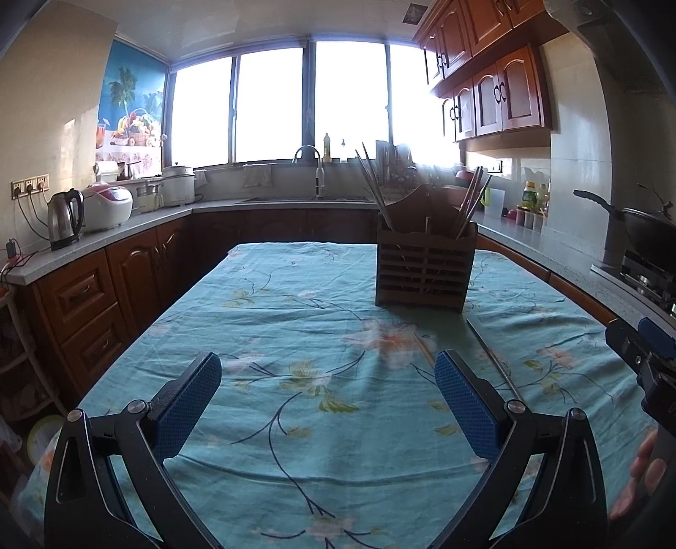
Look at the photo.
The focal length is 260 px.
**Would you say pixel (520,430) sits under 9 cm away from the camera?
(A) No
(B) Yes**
(B) Yes

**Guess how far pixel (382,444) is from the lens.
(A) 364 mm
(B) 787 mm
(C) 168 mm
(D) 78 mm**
(C) 168 mm

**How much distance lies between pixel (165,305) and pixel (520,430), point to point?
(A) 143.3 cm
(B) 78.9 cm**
(A) 143.3 cm

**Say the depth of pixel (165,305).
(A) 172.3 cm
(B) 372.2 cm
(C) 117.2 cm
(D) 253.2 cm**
(C) 117.2 cm

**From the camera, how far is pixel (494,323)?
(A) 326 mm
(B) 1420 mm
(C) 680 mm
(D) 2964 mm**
(A) 326 mm

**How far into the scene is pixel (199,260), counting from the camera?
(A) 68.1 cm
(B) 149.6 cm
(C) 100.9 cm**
(B) 149.6 cm

